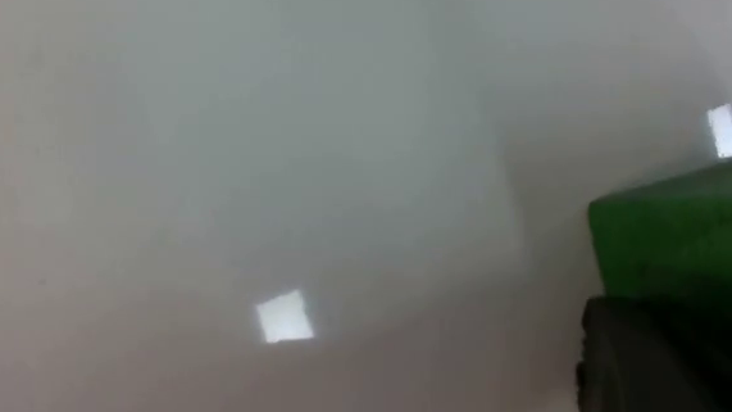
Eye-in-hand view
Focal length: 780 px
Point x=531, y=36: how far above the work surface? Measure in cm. Its height is 0.0cm.
